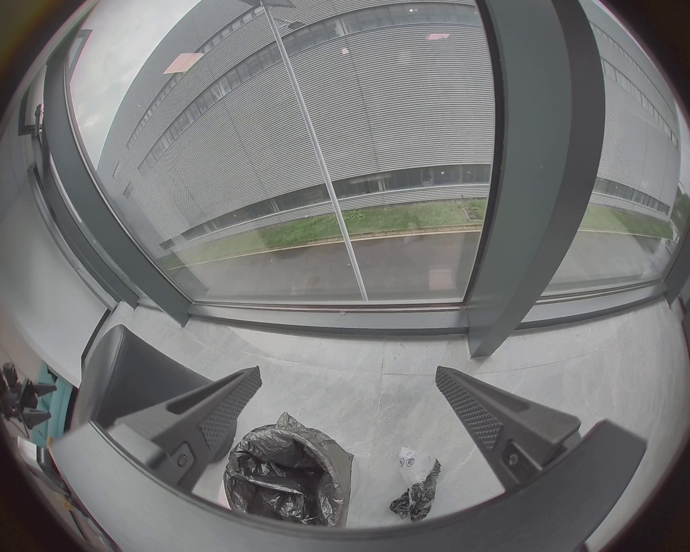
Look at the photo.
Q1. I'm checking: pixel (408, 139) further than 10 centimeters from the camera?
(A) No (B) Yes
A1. B

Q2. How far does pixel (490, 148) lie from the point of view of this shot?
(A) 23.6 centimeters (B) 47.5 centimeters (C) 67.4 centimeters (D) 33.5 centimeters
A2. A

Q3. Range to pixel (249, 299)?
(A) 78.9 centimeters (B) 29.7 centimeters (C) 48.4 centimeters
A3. A

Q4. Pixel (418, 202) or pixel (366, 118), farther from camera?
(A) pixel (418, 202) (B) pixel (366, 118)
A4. A

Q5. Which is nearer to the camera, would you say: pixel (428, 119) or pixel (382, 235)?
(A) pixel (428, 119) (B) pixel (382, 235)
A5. A

